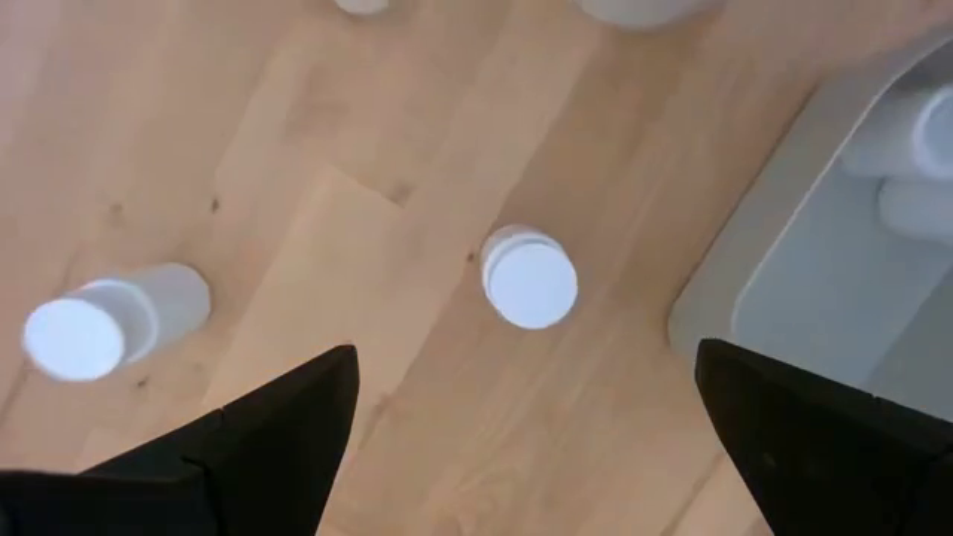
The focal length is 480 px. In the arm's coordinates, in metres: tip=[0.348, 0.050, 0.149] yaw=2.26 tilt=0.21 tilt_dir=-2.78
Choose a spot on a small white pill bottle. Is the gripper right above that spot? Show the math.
Small white pill bottle: pixel (529, 279)
Where the gripper would land: (492, 289)
Gap right in the image ≈ 0.015 m
Gap up in the image ≈ 0.004 m
Image right, in the arm's axes = (cos(yaw), sin(yaw)) = (cos(2.26), sin(2.26)) = (-0.636, 0.772)
Image up, in the arm's axes = (-sin(yaw), cos(yaw)) = (-0.772, -0.636)
Move = gap right * image right + gap up * image up = 0.015 * (-0.636, 0.772) + 0.004 * (-0.772, -0.636) = (-0.013, 0.009) m
New position = tip + move = (0.348, 0.050) + (-0.013, 0.009) = (0.335, 0.059) m
Distance to move = sqrt((-0.013)^2 + 0.009^2) = 0.016 m
Lined up (within 0.02 m)? 0.016 < 0.02, so yes
